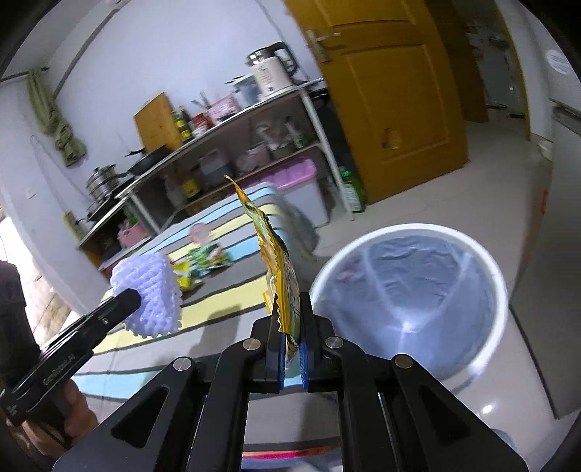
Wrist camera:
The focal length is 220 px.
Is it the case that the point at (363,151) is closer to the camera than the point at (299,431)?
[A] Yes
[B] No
B
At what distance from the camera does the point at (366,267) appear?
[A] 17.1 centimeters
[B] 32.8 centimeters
B
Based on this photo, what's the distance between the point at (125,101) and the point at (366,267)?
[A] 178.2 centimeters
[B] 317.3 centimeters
A
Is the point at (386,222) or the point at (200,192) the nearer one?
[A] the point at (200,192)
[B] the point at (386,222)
B
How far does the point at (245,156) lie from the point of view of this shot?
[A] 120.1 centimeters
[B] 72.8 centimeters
A
